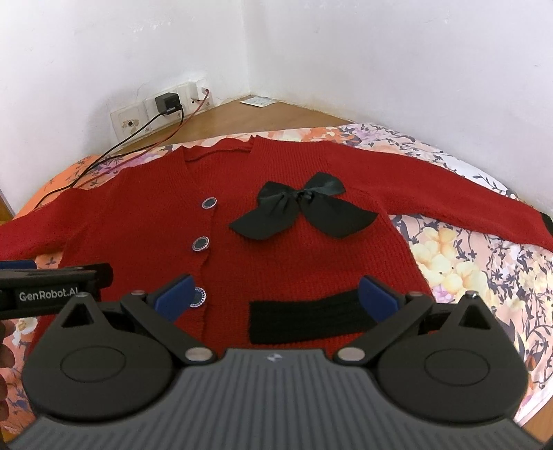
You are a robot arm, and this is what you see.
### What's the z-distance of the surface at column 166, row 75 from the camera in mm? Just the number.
533

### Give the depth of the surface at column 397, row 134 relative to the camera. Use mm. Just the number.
460

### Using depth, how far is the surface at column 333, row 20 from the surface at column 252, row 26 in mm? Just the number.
260

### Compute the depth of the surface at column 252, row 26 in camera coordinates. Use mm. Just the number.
574

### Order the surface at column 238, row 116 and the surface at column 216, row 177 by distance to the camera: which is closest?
surface at column 216, row 177

